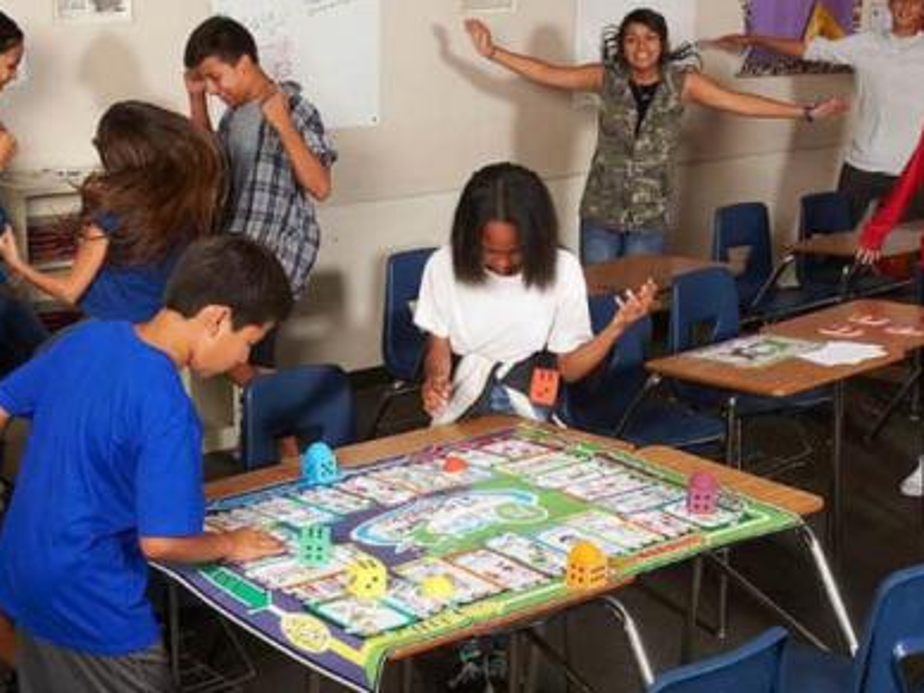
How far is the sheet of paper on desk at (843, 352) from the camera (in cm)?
453.5
